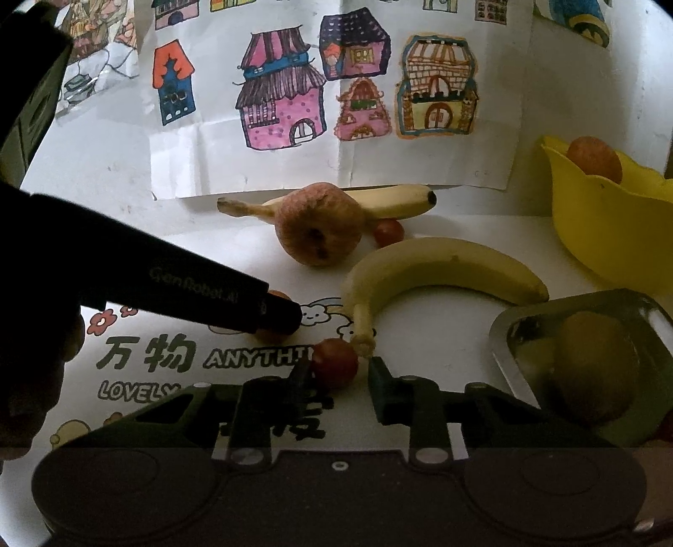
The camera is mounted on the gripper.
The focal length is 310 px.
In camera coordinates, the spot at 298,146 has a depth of 257 mm.
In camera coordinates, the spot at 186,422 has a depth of 66 mm.
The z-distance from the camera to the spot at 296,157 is 264 mm.
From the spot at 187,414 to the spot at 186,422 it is 4 mm.
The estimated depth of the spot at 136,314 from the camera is 214 mm.
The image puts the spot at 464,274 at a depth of 210 mm.
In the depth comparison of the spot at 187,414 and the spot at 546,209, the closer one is the spot at 187,414.
